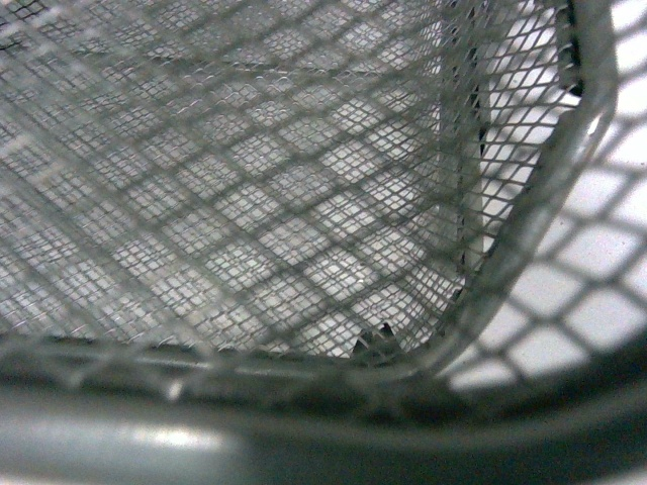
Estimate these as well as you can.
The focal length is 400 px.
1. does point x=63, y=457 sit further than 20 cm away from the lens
no
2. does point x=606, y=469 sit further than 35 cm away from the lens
no
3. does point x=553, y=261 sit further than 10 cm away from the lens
yes
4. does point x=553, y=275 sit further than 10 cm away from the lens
yes
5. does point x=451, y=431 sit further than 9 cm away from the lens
no
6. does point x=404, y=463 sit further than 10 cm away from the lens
no
